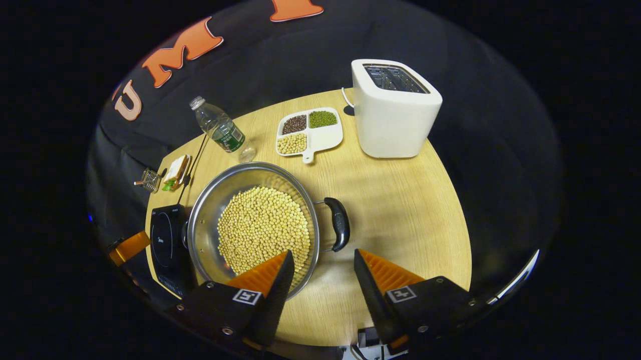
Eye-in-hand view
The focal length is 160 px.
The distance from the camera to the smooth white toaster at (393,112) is 0.170 meters.
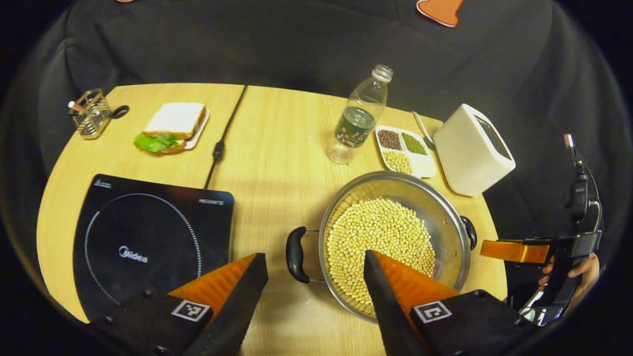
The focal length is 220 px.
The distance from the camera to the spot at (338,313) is 0.258 meters.
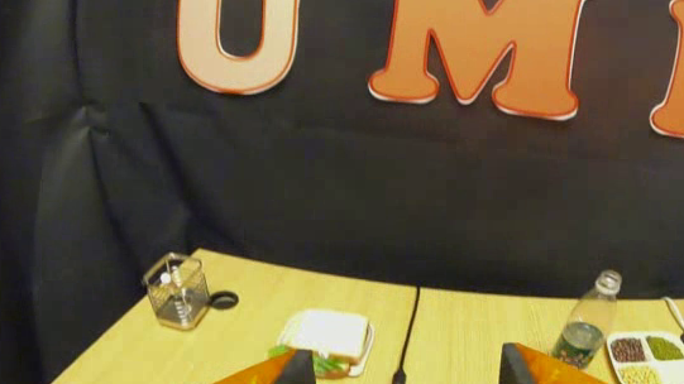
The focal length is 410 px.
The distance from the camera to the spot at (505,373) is 0.130 meters.
